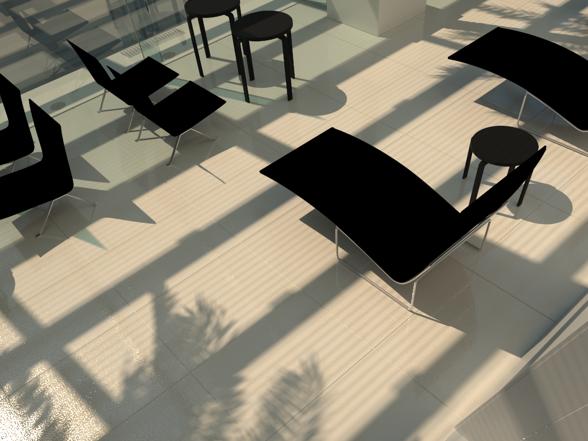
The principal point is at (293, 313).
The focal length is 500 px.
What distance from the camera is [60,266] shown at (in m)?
4.61

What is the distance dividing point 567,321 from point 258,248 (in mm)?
2591

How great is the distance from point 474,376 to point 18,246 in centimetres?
428

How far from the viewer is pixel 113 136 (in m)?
5.86

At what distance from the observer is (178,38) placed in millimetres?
6752

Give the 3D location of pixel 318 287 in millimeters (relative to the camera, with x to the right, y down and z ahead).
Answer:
(209, -215, 4184)

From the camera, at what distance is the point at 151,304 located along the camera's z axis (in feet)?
13.9

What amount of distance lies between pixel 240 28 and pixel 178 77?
1382 millimetres

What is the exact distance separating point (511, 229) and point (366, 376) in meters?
2.00

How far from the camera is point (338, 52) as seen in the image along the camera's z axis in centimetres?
665

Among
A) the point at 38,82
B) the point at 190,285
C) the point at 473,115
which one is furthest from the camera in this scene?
the point at 38,82

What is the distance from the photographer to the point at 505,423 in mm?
2832

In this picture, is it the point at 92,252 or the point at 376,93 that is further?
the point at 376,93

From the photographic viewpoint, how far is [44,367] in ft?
12.9

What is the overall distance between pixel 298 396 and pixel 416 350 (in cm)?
94

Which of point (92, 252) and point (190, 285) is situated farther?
point (92, 252)

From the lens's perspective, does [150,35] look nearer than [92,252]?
No

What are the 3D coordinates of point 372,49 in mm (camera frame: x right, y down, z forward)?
(1036, -3489, 6616)

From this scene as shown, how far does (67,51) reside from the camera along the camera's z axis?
5.93 meters

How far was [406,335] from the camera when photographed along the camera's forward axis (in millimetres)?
3825

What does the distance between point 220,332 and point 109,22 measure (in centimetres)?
453

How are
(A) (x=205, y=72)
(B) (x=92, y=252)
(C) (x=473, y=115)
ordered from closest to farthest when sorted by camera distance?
(B) (x=92, y=252)
(C) (x=473, y=115)
(A) (x=205, y=72)

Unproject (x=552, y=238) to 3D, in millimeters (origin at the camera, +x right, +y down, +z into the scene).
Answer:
(2218, -645, 4302)
